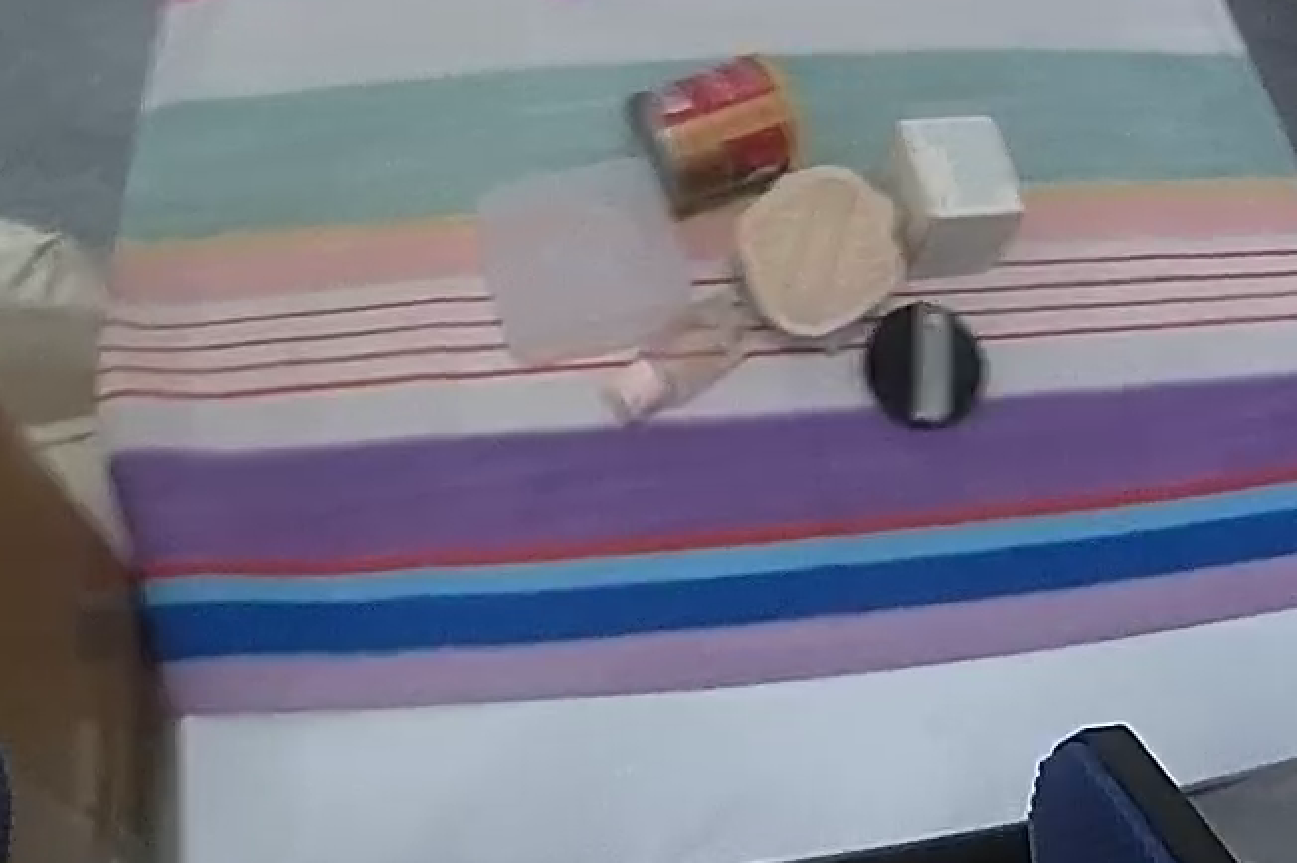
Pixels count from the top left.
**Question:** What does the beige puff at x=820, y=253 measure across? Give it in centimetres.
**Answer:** Close to 6.9 centimetres.

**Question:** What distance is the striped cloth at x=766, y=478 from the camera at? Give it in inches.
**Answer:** Looks like 19.3 inches.

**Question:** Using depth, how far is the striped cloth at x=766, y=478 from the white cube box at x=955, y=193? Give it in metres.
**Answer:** It's about 0.143 metres.

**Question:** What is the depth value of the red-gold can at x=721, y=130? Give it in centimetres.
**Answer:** Estimated at 50.7 centimetres.

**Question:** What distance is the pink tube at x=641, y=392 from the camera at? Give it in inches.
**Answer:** 19.5 inches.

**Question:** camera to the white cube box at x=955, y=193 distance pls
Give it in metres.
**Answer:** That's 0.484 metres.

